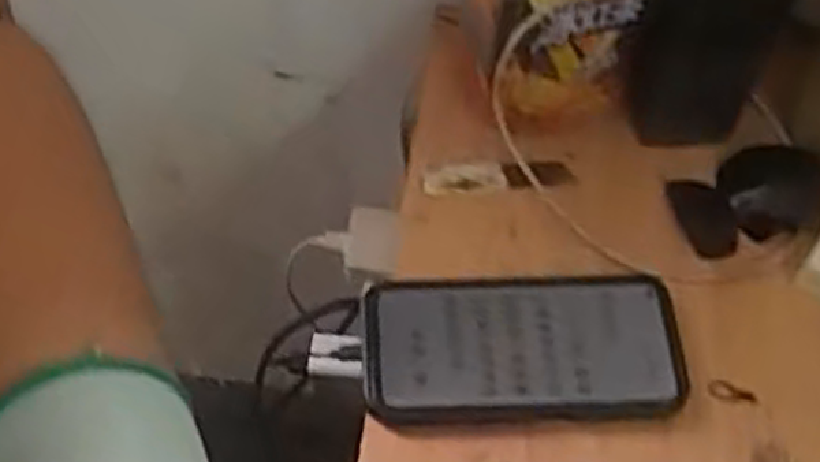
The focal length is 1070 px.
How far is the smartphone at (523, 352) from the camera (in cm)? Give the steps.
Opposite edges: (362, 358), (681, 347)
Actual size parallel to the image plane ≈ 16.7 cm
Size in the image = √((681 − 362)² + (358 − 347)²) = 319 px
Depth = focal length × actual size ÷ size in the image = 1070 × 16.7 ÷ 319 = 56.0 cm
